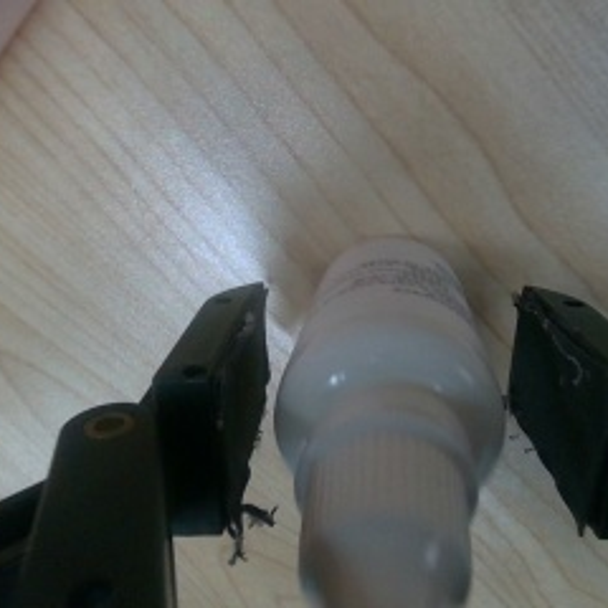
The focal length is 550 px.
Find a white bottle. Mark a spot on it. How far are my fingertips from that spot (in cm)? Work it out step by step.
Where the fingertips would meet: at (379, 335), depth ≈ 11.2 cm
White bottle: at (391, 409), depth ≈ 6.4 cm
Forward = object depth - fingertip depth = 6.4 - 11.2 = -4.8 cm
Right of the fingertips ≈ -0.2 cm
Down from the fingertips ≈ 0.6 cm
Straight-line distance = √(forward² + right² + down²) = √((-4.8)² + (-0.2)² + 0.6²) = 4.8 cm
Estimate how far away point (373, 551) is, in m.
0.054
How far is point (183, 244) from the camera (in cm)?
11.8
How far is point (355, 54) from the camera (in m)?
0.102
